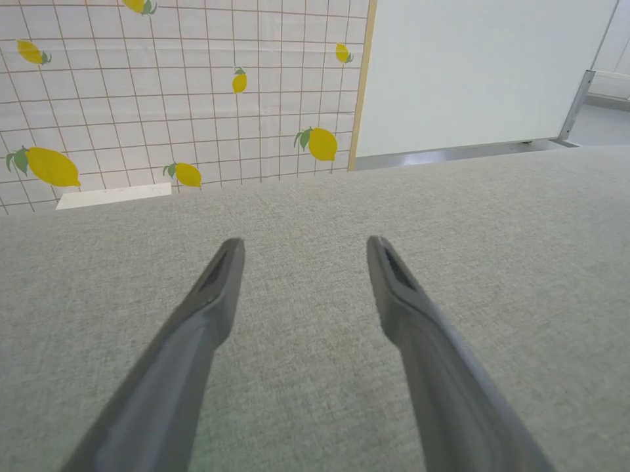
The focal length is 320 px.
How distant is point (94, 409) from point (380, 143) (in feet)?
3.621

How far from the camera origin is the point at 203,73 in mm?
616

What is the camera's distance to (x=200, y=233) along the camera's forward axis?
0.699 ft

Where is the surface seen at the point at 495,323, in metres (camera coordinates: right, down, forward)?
(0.083, 0.041, 0.157)

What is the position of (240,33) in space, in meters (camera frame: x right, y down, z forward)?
(-0.146, -0.394, 0.604)

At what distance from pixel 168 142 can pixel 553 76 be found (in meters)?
1.438

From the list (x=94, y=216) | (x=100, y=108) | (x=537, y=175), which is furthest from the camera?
(x=100, y=108)

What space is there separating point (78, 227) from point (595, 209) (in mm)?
400

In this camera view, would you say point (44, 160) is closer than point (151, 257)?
No

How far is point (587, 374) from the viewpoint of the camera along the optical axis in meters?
0.137

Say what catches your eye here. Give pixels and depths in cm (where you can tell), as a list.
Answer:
- plain white panel [478, 65]: 109.8 cm
- small white strip [113, 195]

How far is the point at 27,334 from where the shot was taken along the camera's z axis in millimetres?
132

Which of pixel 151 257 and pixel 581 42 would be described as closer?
pixel 151 257

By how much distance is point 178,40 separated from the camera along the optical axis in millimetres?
570

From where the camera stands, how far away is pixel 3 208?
0.601 meters

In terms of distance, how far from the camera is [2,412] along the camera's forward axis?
0.104 m

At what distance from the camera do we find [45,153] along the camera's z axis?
0.580 meters

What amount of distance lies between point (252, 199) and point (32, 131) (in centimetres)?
58.4
